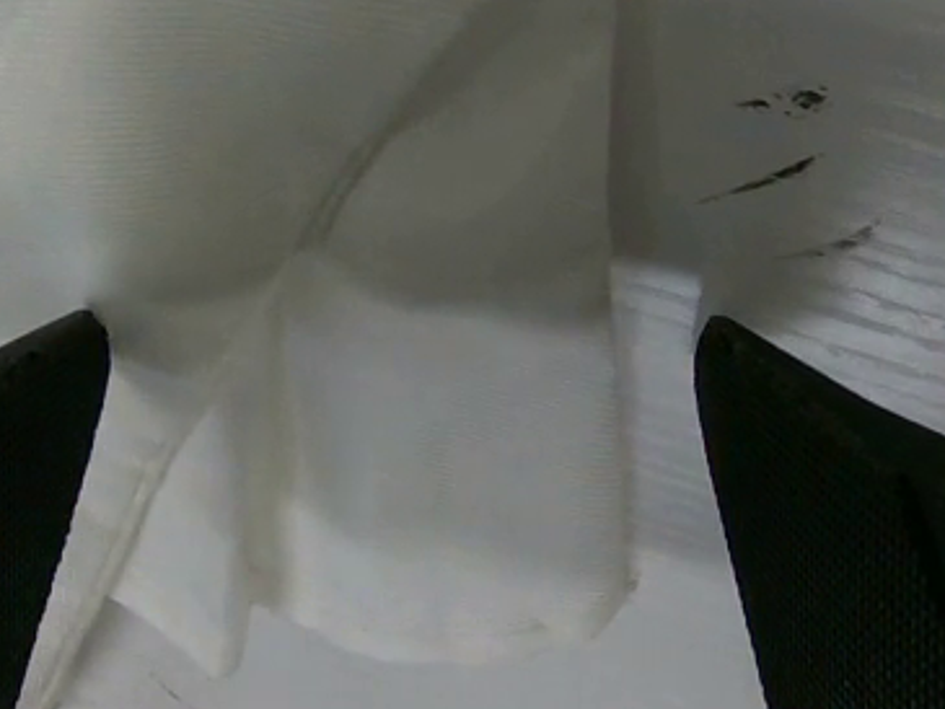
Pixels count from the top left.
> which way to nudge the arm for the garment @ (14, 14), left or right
left
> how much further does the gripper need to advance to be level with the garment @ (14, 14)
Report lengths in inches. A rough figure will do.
1
